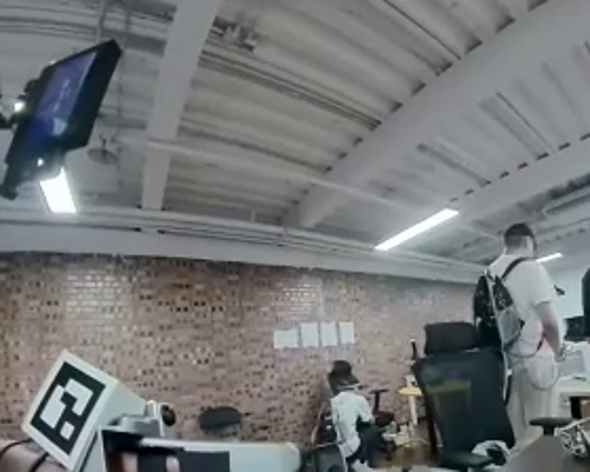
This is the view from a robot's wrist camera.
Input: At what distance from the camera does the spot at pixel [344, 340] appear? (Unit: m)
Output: 4.082 m.
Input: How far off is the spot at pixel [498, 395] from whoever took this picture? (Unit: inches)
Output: 45.7 in.
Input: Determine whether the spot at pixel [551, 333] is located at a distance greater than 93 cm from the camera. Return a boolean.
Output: True
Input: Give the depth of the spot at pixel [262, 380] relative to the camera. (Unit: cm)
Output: 347.9 cm.
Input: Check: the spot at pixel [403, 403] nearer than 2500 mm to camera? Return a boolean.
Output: False
